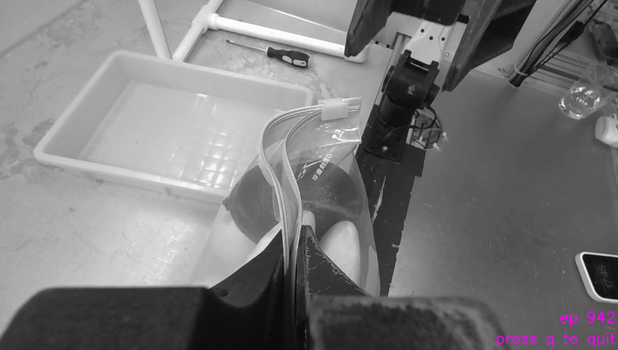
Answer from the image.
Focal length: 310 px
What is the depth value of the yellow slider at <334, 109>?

~16.3 cm.

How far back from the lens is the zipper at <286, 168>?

~14.1 cm.

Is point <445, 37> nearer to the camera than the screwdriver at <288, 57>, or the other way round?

Point <445, 37>.

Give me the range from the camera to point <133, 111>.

~56.7 cm.

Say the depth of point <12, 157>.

~49.6 cm.

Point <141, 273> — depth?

~43.1 cm.

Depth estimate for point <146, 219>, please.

~47.0 cm.

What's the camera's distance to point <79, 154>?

~50.3 cm.

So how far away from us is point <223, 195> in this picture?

~44.1 cm.

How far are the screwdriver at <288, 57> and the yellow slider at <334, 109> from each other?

~55.9 cm.

